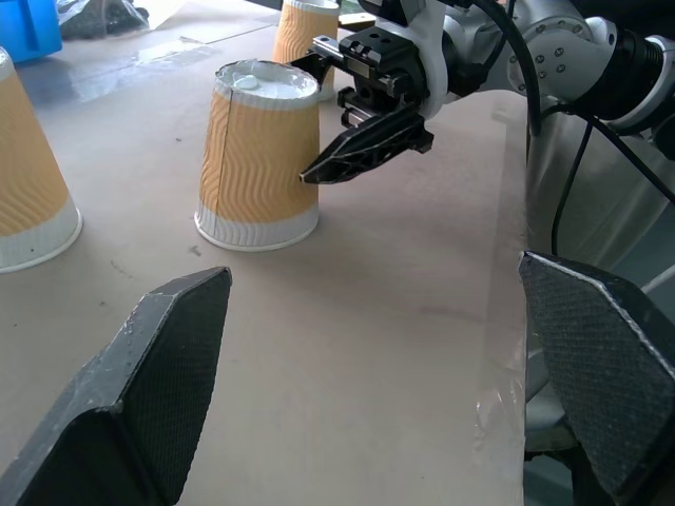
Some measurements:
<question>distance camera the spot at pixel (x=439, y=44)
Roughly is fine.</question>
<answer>24 cm</answer>
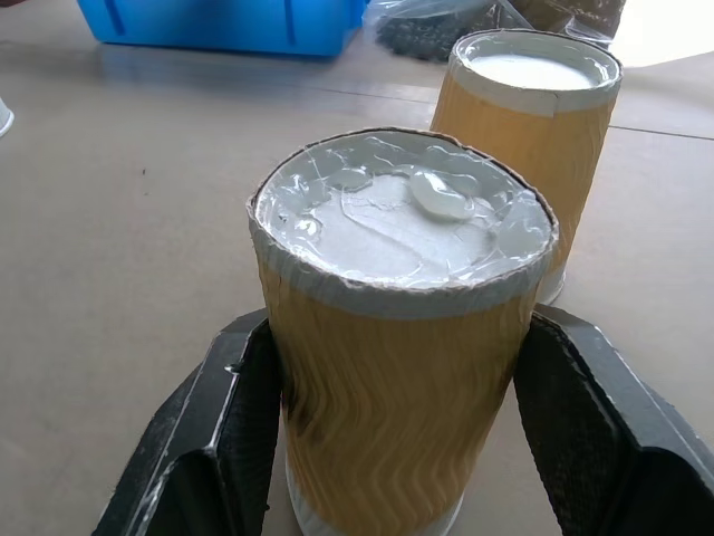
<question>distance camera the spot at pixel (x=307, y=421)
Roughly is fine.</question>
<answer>8 cm</answer>
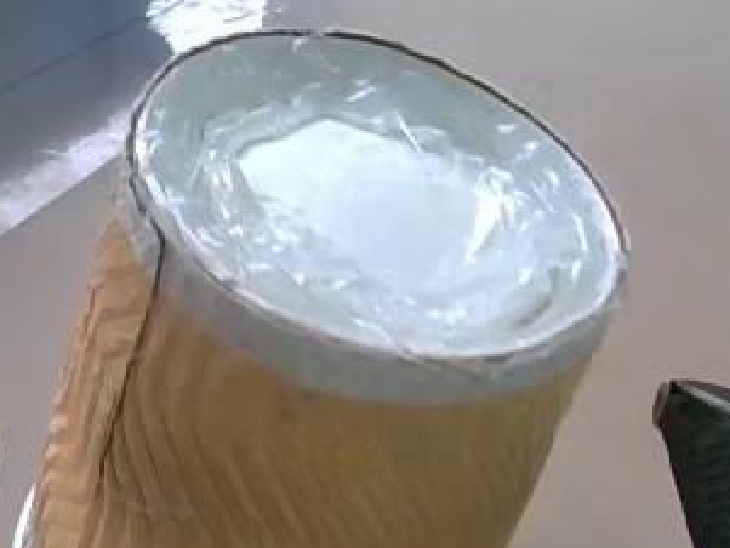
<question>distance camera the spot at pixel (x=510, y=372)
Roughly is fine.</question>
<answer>10 cm</answer>
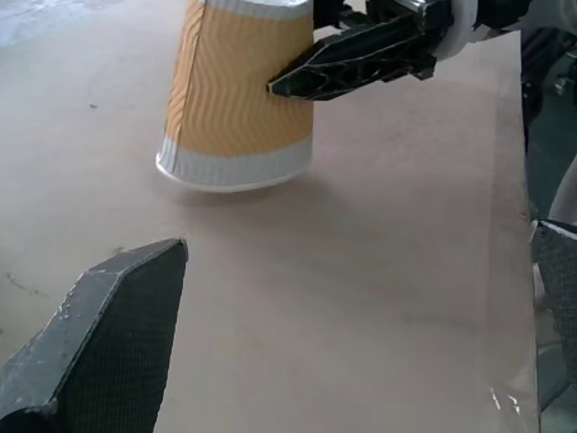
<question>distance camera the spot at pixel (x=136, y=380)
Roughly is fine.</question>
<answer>8 cm</answer>
